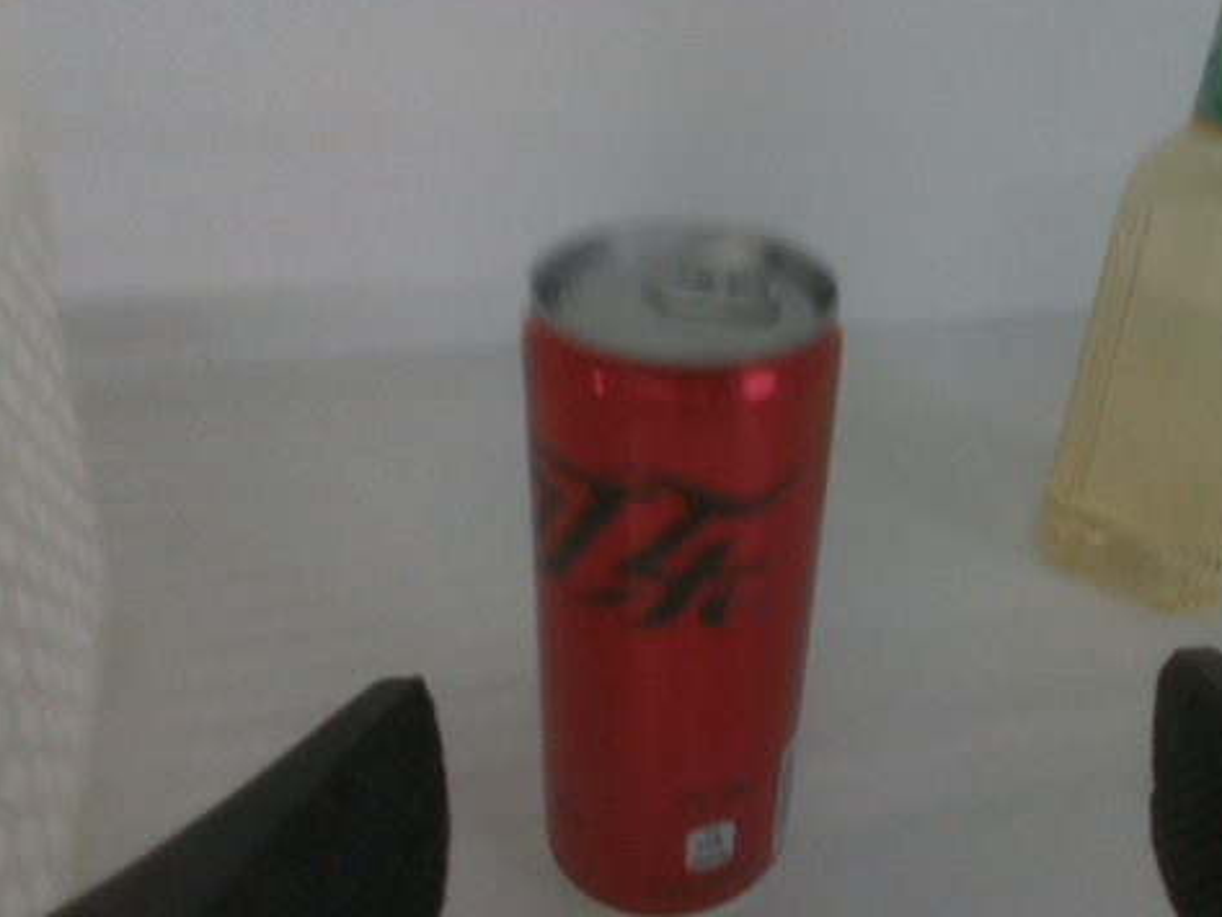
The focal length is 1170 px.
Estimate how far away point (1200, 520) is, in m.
0.354
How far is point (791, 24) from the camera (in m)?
0.436
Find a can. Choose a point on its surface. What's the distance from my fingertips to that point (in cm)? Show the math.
Where the fingertips would meet: pixel (813, 739), depth ~ 11.9 cm
Can: pixel (683, 569), depth ~ 20.4 cm
Ahead = object depth - fingertip depth = 20.4 - 11.9 = 8.5 cm
Right of the fingertips ~ -2.0 cm
Down from the fingertips ~ -0.9 cm
Straight-line distance = sqrt(ahead**2 + right**2 + down**2) = sqrt(8.5**2 + (-2.0)**2 + (-0.9)**2) = 8.8 cm
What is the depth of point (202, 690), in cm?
30.7
